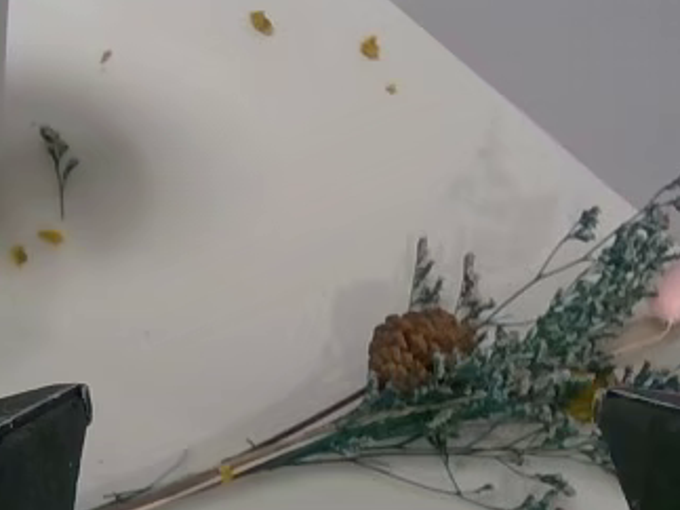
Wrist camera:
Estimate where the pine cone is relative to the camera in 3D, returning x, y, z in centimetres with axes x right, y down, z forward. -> (4.4, 0.4, 28.1)
